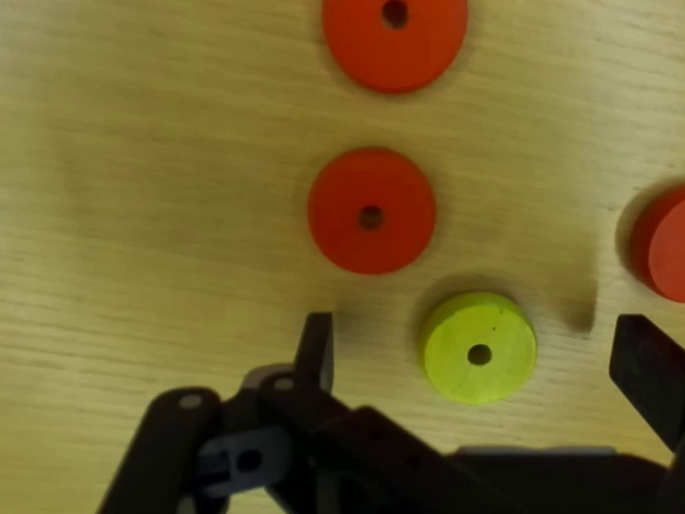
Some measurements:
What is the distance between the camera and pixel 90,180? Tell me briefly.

The camera sees pixel 90,180 at a depth of 6.1 inches.

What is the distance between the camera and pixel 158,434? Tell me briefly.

The camera sees pixel 158,434 at a depth of 3.9 inches.

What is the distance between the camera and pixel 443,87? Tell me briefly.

The camera sees pixel 443,87 at a depth of 5.7 inches.

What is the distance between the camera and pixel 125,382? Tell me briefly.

The camera sees pixel 125,382 at a depth of 7.0 inches.

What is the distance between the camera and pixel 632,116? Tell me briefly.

The camera sees pixel 632,116 at a depth of 5.7 inches.

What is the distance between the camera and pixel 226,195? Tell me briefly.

The camera sees pixel 226,195 at a depth of 6.2 inches.

